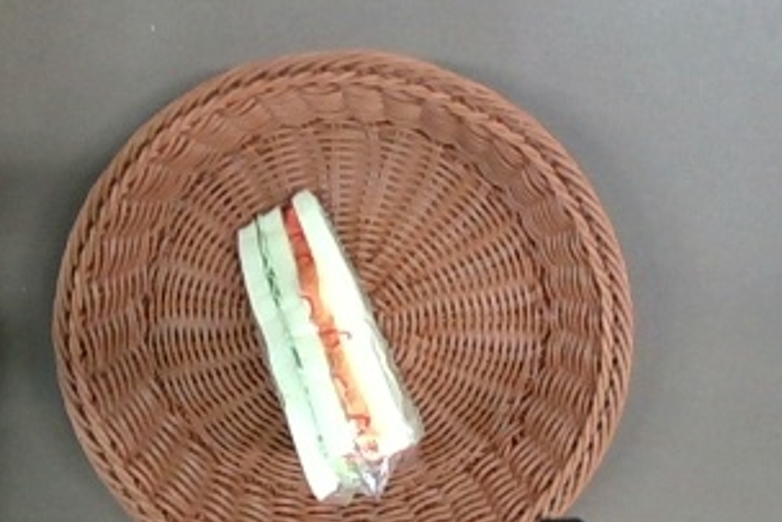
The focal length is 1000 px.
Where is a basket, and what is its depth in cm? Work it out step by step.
Location: (505, 317)
Endpoints: (52, 329), (631, 329)
Apparent span = 631 - 52 = 579 px
Physical span ≈ 29.4 cm
Distance = focal length * physical span / apparent span = 1000 * 29.4 / 579 = 50.8 cm
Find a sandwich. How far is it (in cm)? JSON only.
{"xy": [327, 348], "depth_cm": 46.8}
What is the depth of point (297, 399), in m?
0.461
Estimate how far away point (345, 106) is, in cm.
51.5
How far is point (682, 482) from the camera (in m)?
0.575
